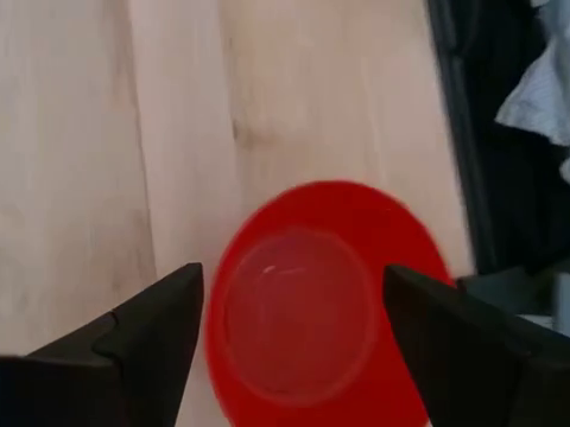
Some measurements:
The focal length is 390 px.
Judging by eye, the red bowl near [320, 301] is 0.210 meters from the camera.
The distance between the lens and the point at [318, 65] is 0.237 meters.
Depth-wise, the point at [412, 126] exceeds the point at [432, 271] by 0.074 meters.
The point at [0, 49] has a depth from the camera of 0.163 meters.
Of the point at [20, 208] and the point at [548, 174], the one in front from the camera's view is the point at [20, 208].
Measured point to point, the red bowl near [320, 301] and the point at [432, 271] are 0.060 meters apart.
The real-world distance between the point at [412, 126] and the point at [0, 49] is approximately 0.236 meters.
The straight-line distance between the point at [548, 174] and the point at [20, 208] is 0.338 meters.
